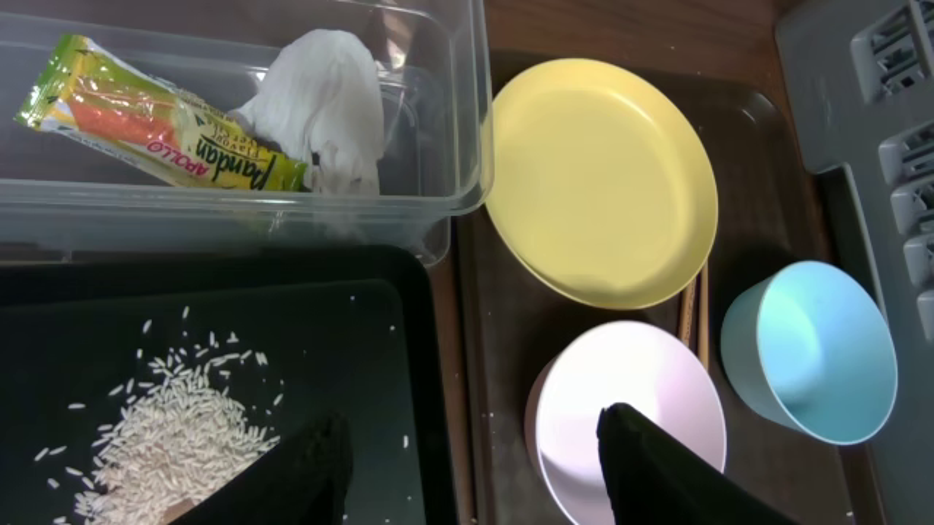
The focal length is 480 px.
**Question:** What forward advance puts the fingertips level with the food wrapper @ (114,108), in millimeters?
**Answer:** 179

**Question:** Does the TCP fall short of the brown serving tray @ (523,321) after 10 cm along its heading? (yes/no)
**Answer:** Yes.

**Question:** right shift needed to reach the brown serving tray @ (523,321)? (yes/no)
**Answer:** Yes.

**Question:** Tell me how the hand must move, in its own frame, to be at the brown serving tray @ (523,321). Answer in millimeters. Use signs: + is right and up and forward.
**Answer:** [34, -95, 186]

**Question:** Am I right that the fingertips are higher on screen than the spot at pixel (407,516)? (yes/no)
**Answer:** Yes.

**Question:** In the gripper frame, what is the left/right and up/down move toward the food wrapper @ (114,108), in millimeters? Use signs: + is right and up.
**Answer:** [-182, 38]

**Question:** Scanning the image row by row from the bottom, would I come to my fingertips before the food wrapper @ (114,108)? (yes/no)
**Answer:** Yes.

